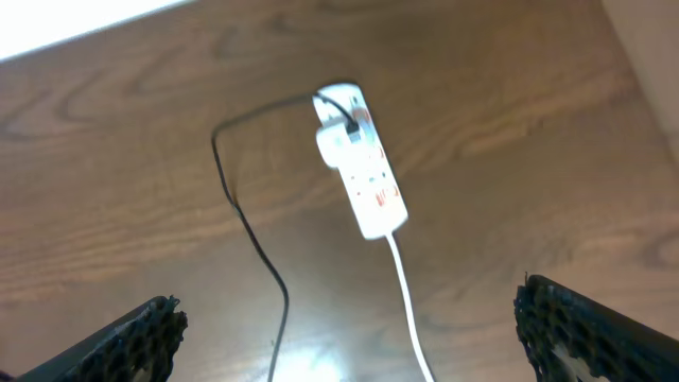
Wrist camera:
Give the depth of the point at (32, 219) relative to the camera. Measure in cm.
47.7 cm
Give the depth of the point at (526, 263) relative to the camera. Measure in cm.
46.4 cm
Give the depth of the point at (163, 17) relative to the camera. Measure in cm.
50.8 cm
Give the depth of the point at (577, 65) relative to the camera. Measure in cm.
49.5 cm
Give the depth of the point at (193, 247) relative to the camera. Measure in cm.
47.0 cm
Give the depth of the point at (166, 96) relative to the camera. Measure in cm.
49.5 cm
